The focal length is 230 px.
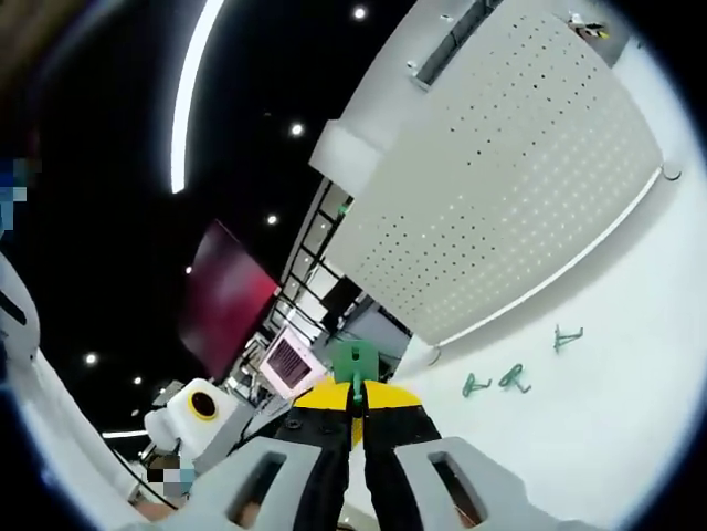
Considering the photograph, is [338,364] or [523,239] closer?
[338,364]

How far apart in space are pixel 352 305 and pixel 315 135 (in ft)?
8.14

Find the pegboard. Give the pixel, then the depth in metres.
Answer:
(497, 188), 0.298 metres

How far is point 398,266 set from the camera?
0.48m

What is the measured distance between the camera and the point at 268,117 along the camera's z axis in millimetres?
2178

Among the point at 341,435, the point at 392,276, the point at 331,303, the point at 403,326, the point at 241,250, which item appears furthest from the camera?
the point at 331,303

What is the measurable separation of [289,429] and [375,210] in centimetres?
40.9

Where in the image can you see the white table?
(574, 443)

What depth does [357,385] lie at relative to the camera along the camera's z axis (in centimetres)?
11.2

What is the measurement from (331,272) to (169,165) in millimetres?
3941

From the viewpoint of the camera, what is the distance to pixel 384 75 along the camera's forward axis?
202.1cm

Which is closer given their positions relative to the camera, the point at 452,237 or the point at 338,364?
the point at 338,364

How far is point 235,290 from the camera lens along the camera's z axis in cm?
68.4

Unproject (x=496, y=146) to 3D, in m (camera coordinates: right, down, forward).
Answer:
(0.206, -0.188, 0.263)

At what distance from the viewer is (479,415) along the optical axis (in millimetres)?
267

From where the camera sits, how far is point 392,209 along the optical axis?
41.2 centimetres

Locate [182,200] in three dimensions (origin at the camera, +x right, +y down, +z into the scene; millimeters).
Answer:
(-2077, -867, 2114)

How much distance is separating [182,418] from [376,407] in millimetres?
149

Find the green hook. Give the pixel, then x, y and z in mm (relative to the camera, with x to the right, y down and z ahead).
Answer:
(356, 361), at (-1, 48, 122)

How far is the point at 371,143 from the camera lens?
2.51m
